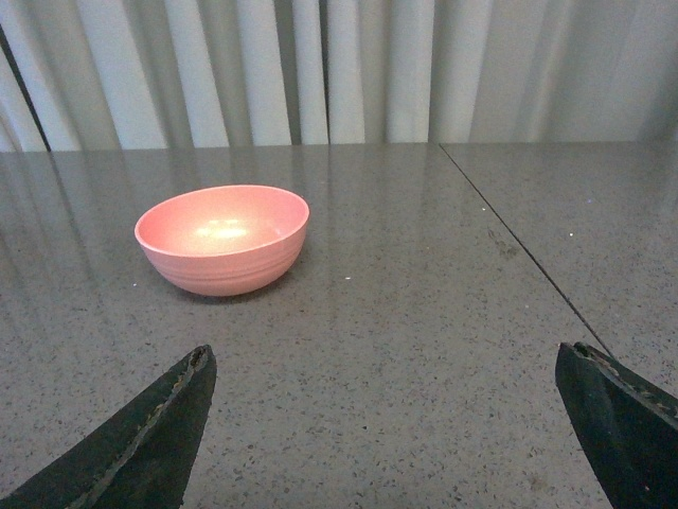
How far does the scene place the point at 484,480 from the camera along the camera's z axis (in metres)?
0.202

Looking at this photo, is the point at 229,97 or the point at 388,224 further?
the point at 229,97

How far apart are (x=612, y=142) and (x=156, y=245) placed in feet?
2.480

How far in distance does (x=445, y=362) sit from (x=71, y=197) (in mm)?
511

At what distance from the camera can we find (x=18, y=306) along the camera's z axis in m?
0.330

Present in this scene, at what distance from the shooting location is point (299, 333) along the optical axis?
299 millimetres

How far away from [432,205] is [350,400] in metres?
0.304

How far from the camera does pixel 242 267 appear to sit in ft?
0.986

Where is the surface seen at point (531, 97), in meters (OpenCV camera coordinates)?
(0.323, -0.273, 0.704)

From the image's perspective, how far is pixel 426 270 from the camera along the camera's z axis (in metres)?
0.367

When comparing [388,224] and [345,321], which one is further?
[388,224]

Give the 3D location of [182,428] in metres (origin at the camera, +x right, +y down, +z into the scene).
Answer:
(-0.032, 0.034, 0.085)

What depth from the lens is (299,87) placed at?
665 millimetres

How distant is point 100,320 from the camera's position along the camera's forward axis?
0.314 metres

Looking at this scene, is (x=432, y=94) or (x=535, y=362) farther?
(x=432, y=94)

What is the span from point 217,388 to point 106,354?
3.49 inches

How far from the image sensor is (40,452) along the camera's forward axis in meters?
0.220

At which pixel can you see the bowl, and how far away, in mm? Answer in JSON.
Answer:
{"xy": [224, 239], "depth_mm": 400}
